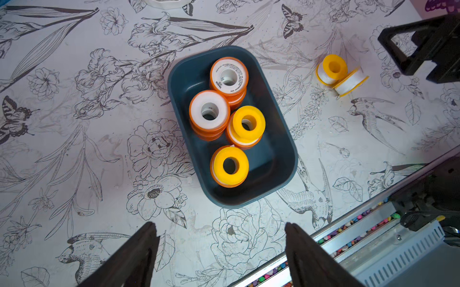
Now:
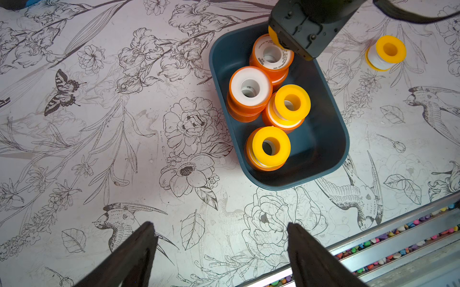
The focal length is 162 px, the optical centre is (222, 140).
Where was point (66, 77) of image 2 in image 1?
[15, 104]
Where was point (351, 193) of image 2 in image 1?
[306, 198]
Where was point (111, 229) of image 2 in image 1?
[77, 262]
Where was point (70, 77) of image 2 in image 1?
[20, 104]
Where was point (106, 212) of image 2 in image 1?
[71, 244]
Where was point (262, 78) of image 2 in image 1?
[220, 101]
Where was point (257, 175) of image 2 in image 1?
[221, 193]
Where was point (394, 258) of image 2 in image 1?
[342, 251]
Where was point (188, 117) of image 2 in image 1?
[153, 139]
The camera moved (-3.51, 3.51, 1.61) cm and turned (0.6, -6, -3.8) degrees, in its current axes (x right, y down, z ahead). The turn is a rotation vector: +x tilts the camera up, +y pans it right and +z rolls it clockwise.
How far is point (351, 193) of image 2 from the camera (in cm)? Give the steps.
Match in image 1: (306, 198)
Lens distortion: small
Without the rotation = (306, 198) rotated by (-0.6, 6, 3.8) degrees = (325, 210)
Parallax in x = 325 - 351 = -26 px
Pixels from centre = 325 - 222 = 103 px
Depth = (focal length * move right - pixels from centre * move ahead) / parallax = (162 * (-3.51) - 103 * 1.61) / (-26) = (-568.62 - 165.83) / (-26) = -734.45 / (-26) = 28.2 cm
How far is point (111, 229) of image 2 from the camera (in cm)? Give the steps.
Match in image 1: (77, 262)
Lens distortion: small, but non-square pixels can throw off triangulation
Depth: about 26.9 cm
